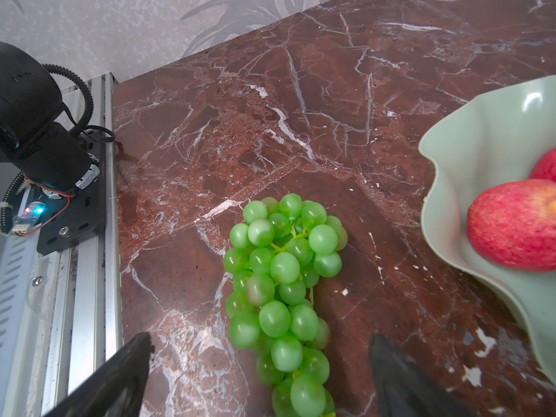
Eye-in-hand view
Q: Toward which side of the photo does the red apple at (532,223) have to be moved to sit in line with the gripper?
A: Left.
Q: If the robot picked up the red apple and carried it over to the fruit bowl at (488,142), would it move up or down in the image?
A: Up.
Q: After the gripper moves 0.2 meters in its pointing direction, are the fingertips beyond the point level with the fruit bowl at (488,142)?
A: Yes.
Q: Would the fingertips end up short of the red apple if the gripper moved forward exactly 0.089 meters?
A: No.
